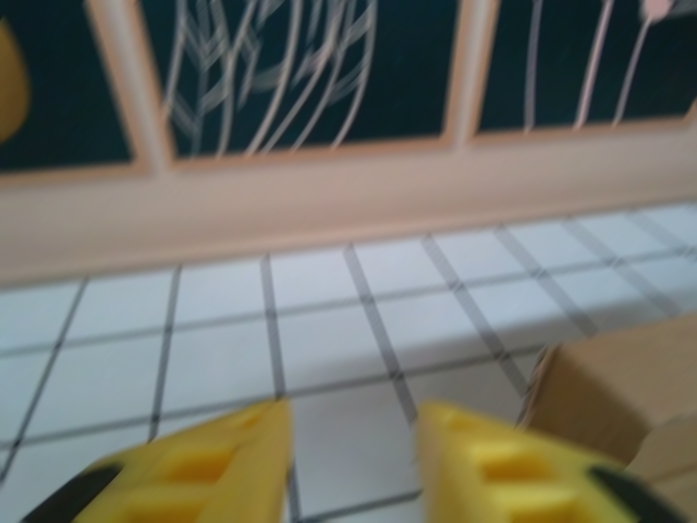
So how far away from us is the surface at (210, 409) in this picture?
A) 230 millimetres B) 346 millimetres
B

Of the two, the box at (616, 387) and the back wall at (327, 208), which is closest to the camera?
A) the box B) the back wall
A

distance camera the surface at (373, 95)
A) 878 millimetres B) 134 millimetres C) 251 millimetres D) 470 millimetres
D

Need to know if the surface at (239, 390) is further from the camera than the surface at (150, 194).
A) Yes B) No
B

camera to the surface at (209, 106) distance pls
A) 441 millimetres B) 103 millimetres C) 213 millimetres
A

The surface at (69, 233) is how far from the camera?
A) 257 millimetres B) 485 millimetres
B

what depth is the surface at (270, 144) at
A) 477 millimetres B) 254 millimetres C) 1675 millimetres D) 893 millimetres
A

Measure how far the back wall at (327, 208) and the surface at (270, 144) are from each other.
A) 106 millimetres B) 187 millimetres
A

